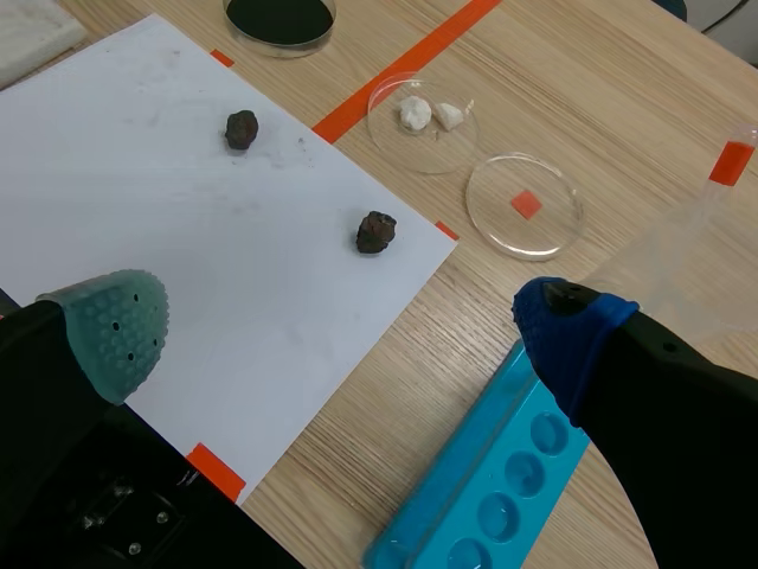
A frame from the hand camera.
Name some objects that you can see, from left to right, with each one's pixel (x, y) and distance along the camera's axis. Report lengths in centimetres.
dark brown rock: [242, 127]; 31.1 cm
white paper sheet: [281, 263]; 29.7 cm
petri dish with black powder: [284, 29]; 37.0 cm
dark brown rock: [377, 230]; 29.8 cm
white rock: [416, 113]; 34.8 cm
clear petri dish: [435, 151]; 35.5 cm
white rock: [448, 115]; 35.6 cm
clear petri dish: [521, 204]; 35.0 cm
clear plastic bag: [694, 270]; 35.6 cm

